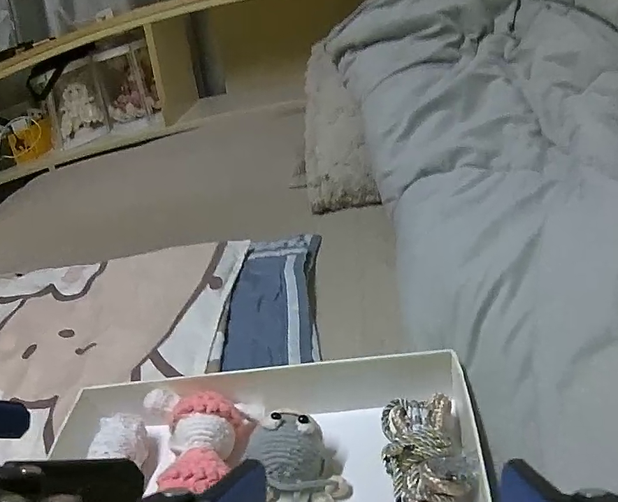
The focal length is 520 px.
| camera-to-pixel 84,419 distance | 398 mm |
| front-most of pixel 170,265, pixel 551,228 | Pixel 551,228 |
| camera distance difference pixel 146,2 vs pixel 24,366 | 755 mm |
